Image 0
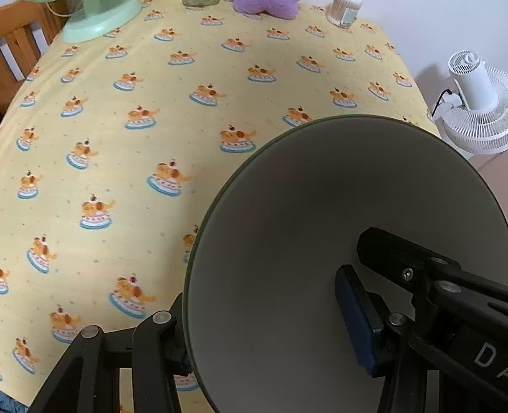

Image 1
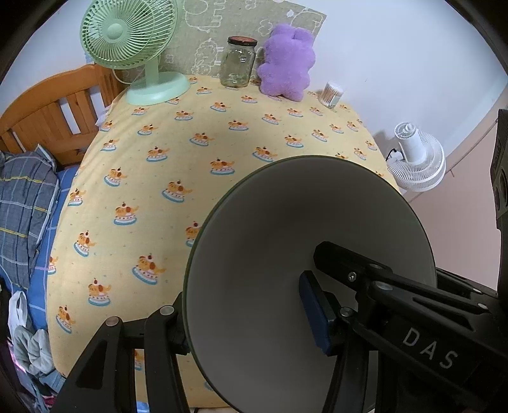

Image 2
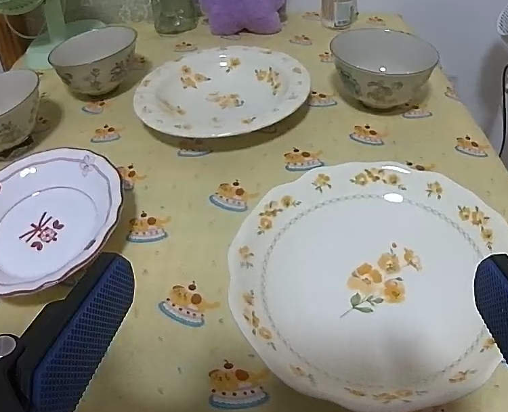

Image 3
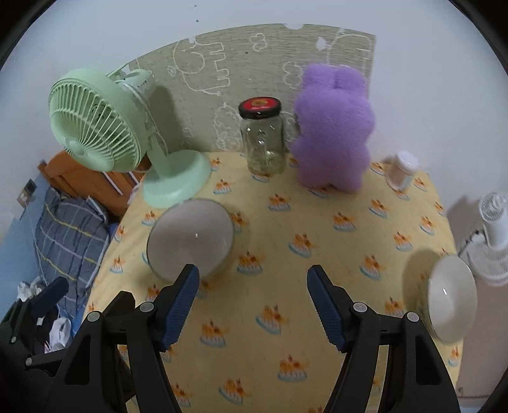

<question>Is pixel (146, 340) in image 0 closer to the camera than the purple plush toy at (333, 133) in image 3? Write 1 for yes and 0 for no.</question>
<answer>1</answer>
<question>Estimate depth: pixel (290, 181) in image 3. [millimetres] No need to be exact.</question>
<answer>364 mm</answer>
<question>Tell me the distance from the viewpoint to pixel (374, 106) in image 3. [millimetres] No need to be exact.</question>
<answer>279 mm</answer>
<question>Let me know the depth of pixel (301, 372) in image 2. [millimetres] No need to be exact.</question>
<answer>235 mm</answer>
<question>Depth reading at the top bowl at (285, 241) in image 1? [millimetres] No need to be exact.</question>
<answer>110 mm</answer>
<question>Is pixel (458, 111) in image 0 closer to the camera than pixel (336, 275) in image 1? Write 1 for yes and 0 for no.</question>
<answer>0</answer>
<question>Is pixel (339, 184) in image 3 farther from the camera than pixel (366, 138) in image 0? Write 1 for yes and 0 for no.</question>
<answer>1</answer>
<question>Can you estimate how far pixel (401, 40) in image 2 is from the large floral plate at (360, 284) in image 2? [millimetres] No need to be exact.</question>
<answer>328 mm</answer>
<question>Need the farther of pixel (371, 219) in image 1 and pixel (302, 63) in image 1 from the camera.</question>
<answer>pixel (302, 63) in image 1</answer>
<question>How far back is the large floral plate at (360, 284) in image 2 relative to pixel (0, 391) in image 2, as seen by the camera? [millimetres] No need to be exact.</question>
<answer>239 mm</answer>
